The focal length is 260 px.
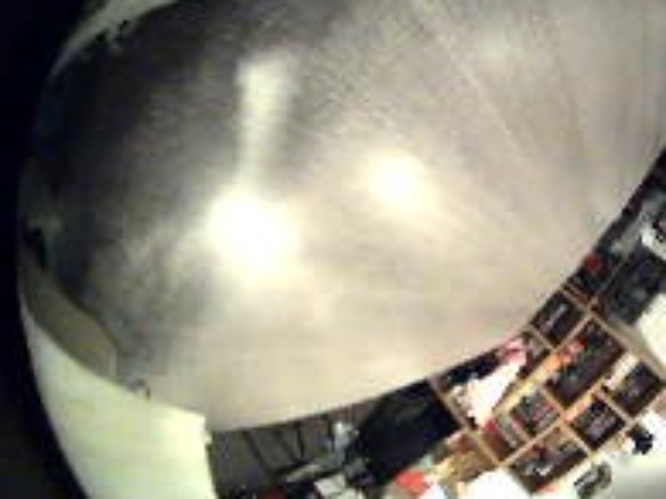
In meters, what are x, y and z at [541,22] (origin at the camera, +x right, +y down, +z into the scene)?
(0.088, -0.125, 0.074)

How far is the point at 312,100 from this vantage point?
3.71 inches

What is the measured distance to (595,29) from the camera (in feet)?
0.23

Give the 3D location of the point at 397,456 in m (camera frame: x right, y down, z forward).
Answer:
(0.377, 1.992, 2.101)

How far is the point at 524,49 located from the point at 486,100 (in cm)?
3.7

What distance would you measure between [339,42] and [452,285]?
185 millimetres

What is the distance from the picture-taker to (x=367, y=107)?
9.9cm

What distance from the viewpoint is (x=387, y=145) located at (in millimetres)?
111

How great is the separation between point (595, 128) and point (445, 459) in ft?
8.46

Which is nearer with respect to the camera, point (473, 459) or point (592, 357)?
point (592, 357)

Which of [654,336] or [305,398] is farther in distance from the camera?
[654,336]

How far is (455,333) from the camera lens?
0.852 ft

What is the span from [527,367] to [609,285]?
3.062ft

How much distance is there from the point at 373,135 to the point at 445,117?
0.121ft

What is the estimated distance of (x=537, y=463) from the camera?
1203 millimetres

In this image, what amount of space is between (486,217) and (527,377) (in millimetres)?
2085

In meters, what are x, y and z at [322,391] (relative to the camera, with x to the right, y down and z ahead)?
(-0.019, 0.123, 0.227)

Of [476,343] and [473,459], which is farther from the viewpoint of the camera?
[473,459]

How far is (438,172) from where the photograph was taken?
0.413 feet

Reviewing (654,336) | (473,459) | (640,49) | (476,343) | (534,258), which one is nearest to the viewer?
(640,49)

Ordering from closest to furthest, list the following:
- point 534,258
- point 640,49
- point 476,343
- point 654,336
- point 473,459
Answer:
point 640,49 < point 534,258 < point 476,343 < point 654,336 < point 473,459

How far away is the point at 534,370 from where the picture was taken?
4.635 feet

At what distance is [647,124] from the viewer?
136 mm
